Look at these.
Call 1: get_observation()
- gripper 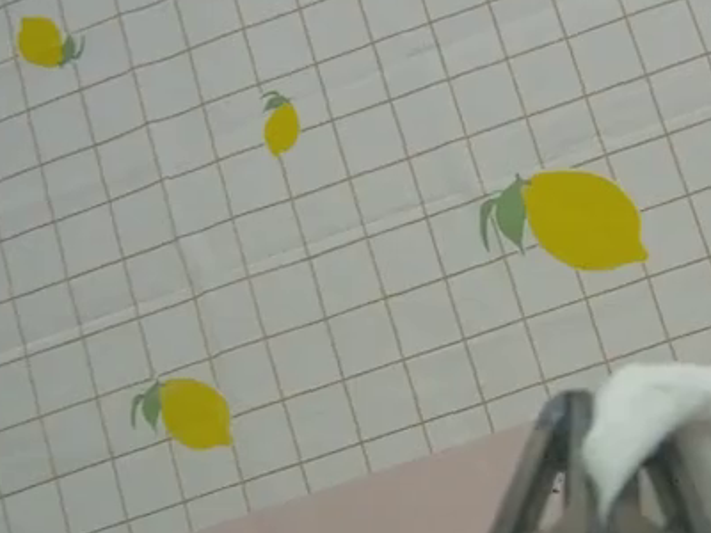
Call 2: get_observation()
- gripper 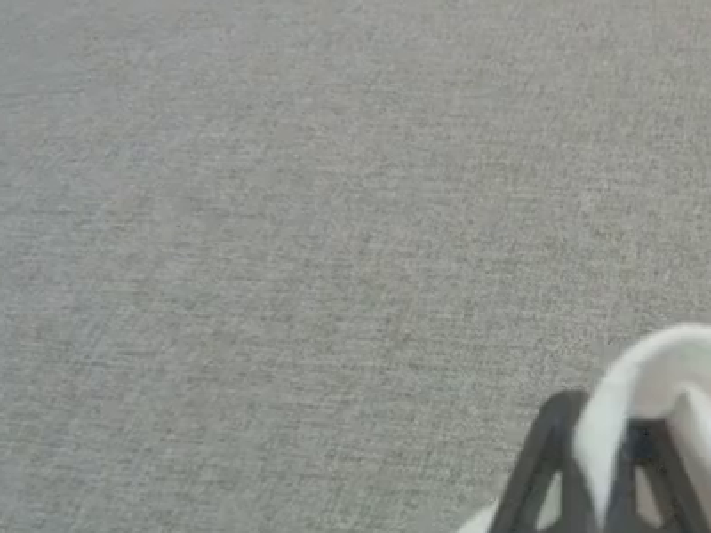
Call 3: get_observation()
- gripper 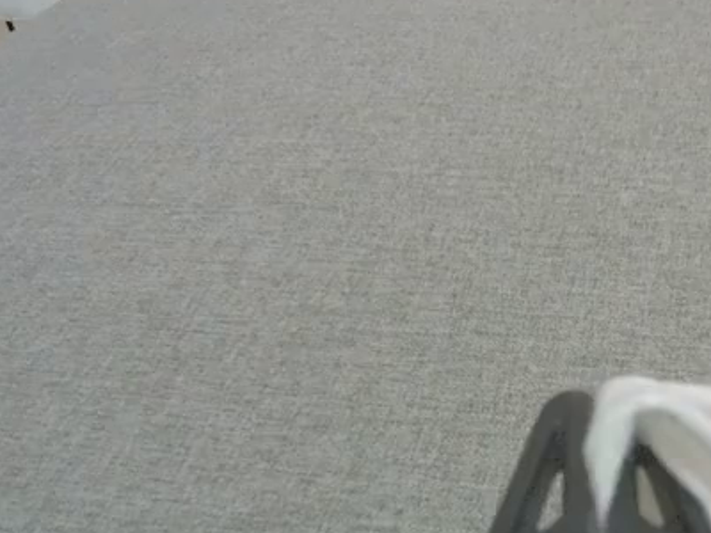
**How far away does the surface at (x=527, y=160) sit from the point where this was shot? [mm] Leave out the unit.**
253

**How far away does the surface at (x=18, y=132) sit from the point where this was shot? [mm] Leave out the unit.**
338

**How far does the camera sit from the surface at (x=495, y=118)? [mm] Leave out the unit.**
275

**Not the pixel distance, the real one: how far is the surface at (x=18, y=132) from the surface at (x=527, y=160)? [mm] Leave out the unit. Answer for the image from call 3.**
184

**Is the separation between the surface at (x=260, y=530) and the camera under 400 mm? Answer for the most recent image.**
Yes.

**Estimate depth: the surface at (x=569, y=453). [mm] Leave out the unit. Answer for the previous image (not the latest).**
91

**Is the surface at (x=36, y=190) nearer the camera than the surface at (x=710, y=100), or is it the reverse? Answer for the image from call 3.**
surface at (x=710, y=100)

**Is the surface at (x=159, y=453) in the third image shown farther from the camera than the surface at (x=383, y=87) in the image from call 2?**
No.

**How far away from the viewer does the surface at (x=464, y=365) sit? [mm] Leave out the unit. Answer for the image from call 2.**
178

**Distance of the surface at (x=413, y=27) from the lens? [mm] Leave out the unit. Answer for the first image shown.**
705

